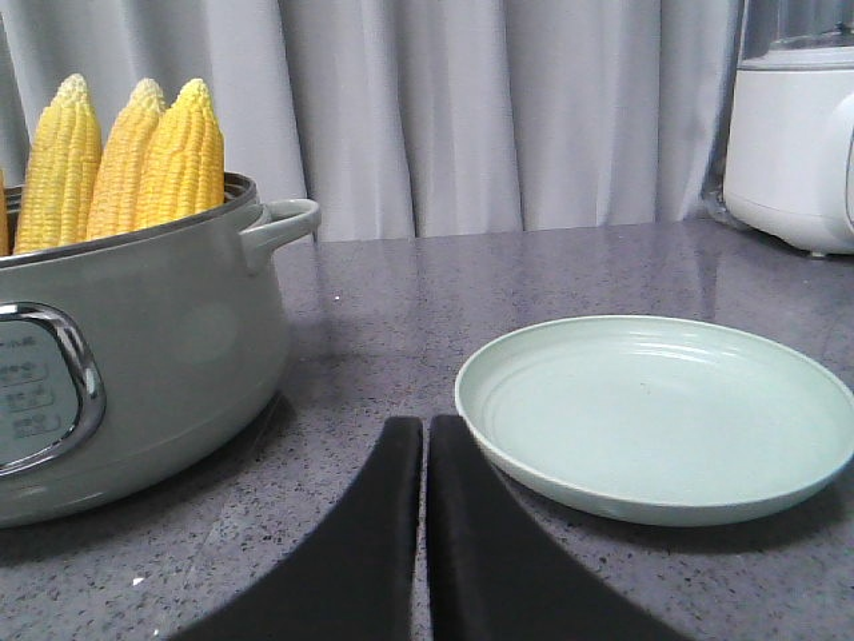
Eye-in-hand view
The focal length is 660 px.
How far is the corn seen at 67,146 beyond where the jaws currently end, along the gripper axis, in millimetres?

Looks like 339 millimetres.

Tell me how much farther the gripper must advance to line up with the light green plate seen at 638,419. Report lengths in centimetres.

Approximately 21 centimetres.

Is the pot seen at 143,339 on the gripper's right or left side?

Left.

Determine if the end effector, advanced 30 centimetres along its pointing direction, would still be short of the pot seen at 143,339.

No.

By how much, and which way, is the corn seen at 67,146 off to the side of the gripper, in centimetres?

Probably 23 centimetres to the left.

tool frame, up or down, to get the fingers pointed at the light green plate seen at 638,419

In the end effector's frame, pointing straight at the light green plate seen at 638,419 requires the gripper to move down.

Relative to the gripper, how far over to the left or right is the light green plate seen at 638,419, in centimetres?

Roughly 12 centimetres to the right for the light green plate seen at 638,419.

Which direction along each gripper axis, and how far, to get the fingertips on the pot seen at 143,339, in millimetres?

The hand-frame displacement from the fingertips to the pot seen at 143,339 is 125 millimetres to the left, 53 millimetres down and 173 millimetres forward.

